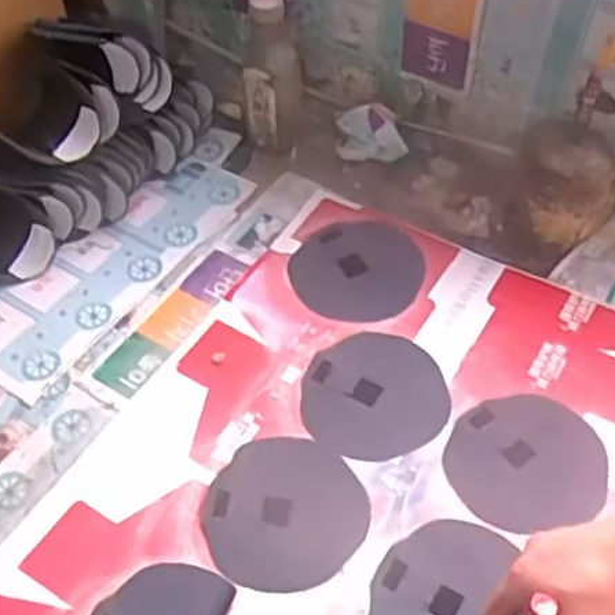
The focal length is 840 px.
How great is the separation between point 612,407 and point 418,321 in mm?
217

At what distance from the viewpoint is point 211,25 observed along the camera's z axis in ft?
4.097

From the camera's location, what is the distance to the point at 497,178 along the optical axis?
1.046 m

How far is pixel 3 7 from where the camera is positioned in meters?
0.960

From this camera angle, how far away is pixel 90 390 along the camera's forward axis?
869mm

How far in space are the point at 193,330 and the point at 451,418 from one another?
29.1 centimetres

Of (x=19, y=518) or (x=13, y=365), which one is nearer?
(x=19, y=518)

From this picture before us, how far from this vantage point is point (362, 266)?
969mm

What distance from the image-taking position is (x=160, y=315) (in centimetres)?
92.6

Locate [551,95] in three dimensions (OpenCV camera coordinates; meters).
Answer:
(0.291, -0.253, 1.012)

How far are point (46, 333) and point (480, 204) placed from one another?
530 mm

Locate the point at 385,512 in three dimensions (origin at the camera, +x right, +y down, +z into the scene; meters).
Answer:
(0.071, 0.187, 0.766)

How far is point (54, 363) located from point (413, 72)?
581 millimetres

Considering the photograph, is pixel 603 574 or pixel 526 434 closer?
pixel 603 574

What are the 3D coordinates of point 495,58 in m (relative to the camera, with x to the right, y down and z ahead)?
(0.225, -0.297, 1.012)

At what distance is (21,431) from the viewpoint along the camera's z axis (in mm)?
842

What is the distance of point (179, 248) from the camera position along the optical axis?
3.315 ft

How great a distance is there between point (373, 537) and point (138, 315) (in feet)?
1.191

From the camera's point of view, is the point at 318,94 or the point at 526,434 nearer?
the point at 526,434

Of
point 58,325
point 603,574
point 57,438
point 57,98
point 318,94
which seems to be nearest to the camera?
point 603,574

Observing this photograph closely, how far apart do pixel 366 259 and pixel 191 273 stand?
0.204 meters

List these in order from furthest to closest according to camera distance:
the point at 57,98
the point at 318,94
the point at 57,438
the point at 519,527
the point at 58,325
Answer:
the point at 318,94, the point at 57,98, the point at 58,325, the point at 57,438, the point at 519,527

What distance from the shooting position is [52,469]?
81.0 centimetres
